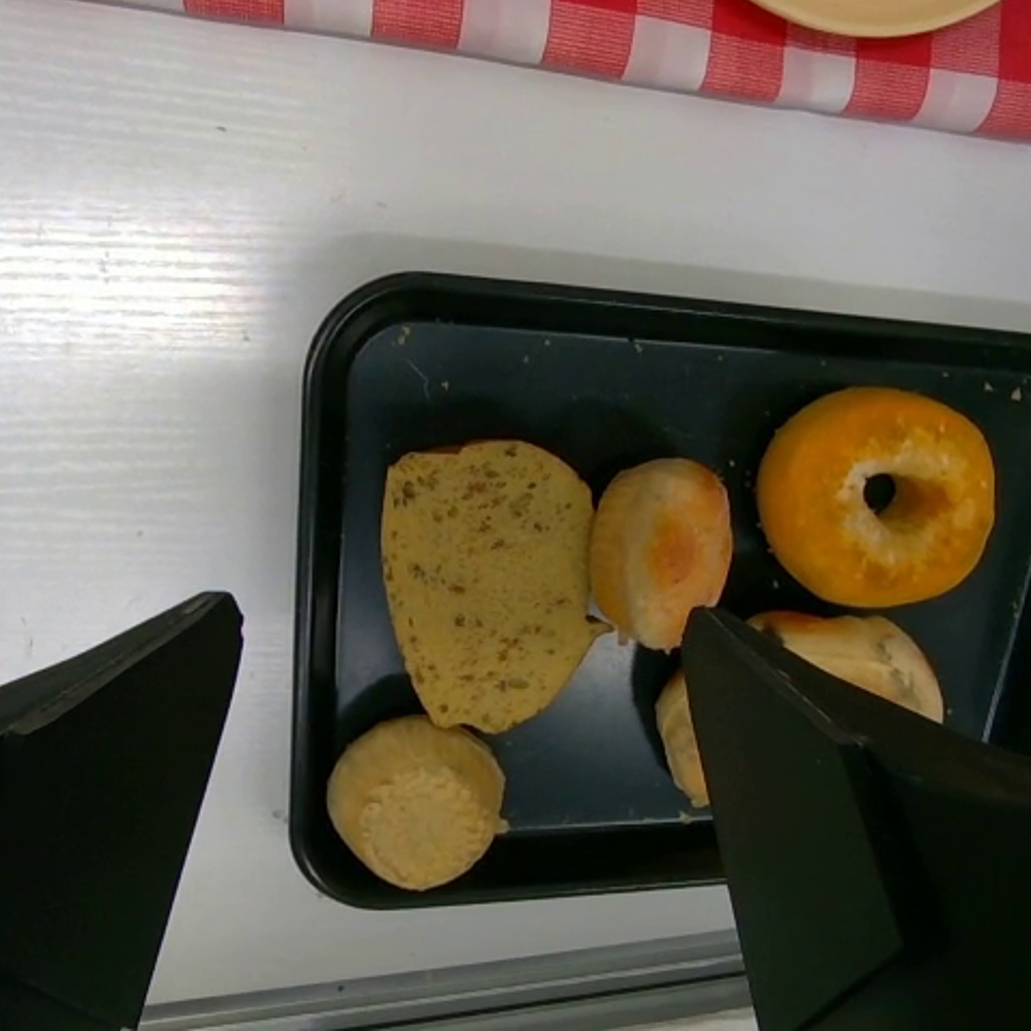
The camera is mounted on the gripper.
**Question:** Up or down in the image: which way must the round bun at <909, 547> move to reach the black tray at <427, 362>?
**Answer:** Up.

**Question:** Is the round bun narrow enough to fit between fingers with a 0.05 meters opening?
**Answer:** No.

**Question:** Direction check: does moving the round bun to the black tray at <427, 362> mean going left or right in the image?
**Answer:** Left.

